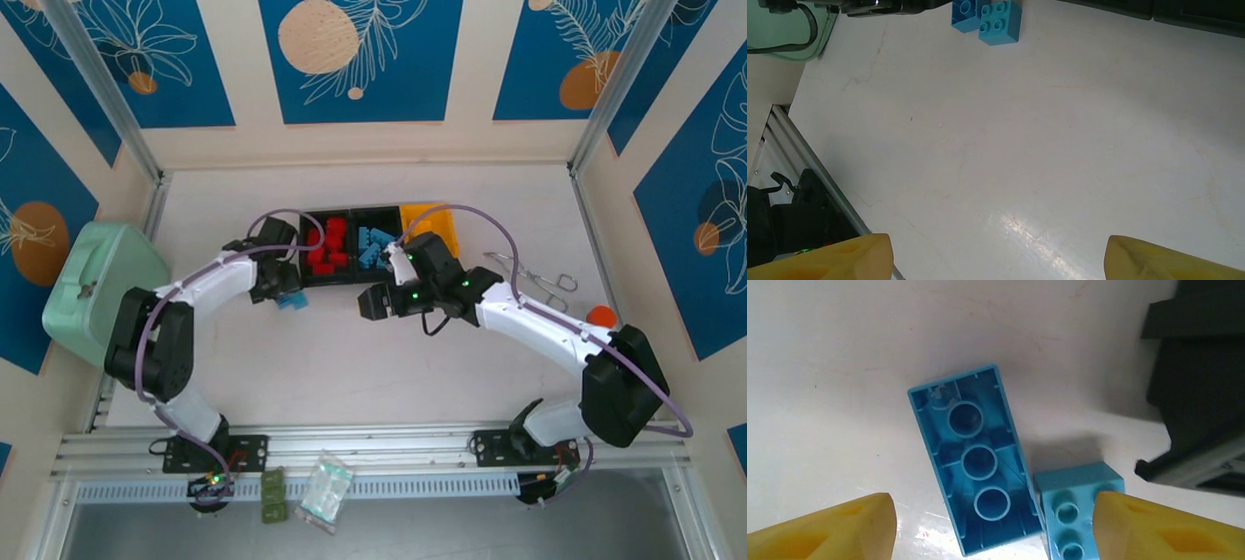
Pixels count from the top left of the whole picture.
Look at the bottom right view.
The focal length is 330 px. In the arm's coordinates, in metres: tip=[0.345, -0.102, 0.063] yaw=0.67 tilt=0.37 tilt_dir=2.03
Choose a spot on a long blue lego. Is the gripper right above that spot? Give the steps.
Long blue lego: at (975, 492)
Where the gripper would land: (988, 482)
Offset right in the image ≈ -0.004 m
Offset up in the image ≈ -0.005 m
Image right, in the arm's axes = (cos(yaw), sin(yaw)) = (cos(0.67), sin(0.67)) = (0.784, 0.621)
Image up, in the arm's axes = (-sin(yaw), cos(yaw)) = (-0.621, 0.784)
Move = offset right · image right + offset up · image up = -0.004 · (0.784, 0.621) + (-0.005) · (-0.621, 0.784) = (0.000, -0.006) m
Goal = tip + move = (0.345, -0.102) + (0.000, -0.006) = (0.345, -0.108) m
Length of the move = √(0.000² + (-0.006)²) = 0.006 m
Lined up (within 0.02 m)? 0.006 < 0.02, so yes
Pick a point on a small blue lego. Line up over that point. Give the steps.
Small blue lego: at (1077, 524)
Where the gripper would land: (988, 482)
Offset right in the image ≈ 0.032 m
Offset up in the image ≈ -0.019 m
Image right, in the arm's axes = (cos(yaw), sin(yaw)) = (cos(0.67), sin(0.67)) = (0.784, 0.621)
Image up, in the arm's axes = (-sin(yaw), cos(yaw)) = (-0.621, 0.784)
Move = offset right · image right + offset up · image up = 0.032 · (0.784, 0.621) + (-0.019) · (-0.621, 0.784) = (0.037, 0.005) m
Goal = tip + move = (0.345, -0.102) + (0.037, 0.005) = (0.382, -0.097) m
Length of the move = √(0.037² + 0.005²) = 0.037 m
Already lined up (within 0.02 m)? 0.037 ≥ 0.02, so no
